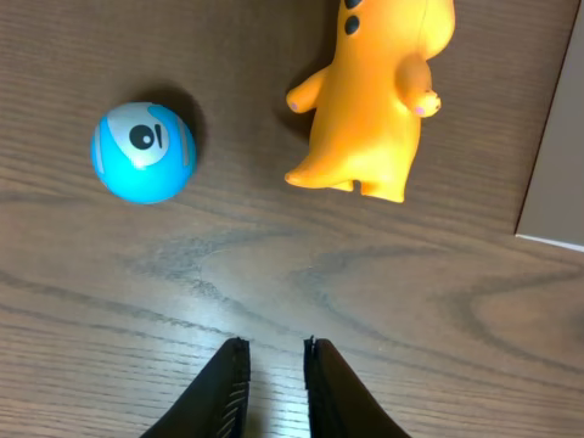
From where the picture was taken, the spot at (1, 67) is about 24.7 cm away.
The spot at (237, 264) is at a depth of 27.2 cm.
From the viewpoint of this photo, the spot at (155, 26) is 25.4 cm away.
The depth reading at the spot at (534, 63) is 28.0 cm.
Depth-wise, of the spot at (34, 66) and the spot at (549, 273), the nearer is the spot at (34, 66).
